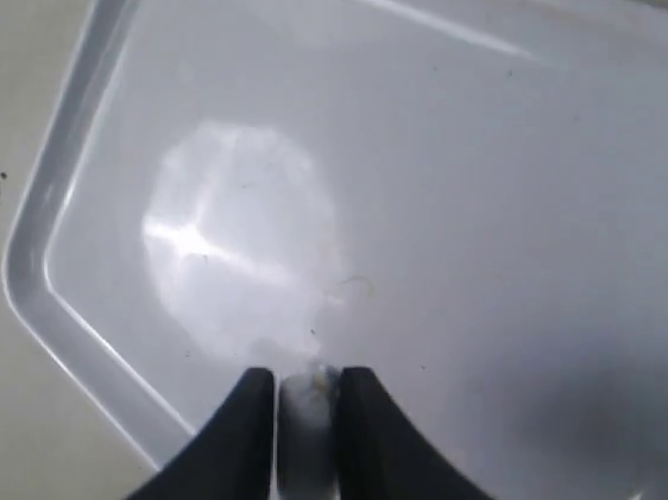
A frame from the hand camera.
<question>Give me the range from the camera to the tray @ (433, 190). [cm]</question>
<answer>16.4</answer>
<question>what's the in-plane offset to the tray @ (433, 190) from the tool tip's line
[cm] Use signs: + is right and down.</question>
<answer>+3.6, -3.1</answer>
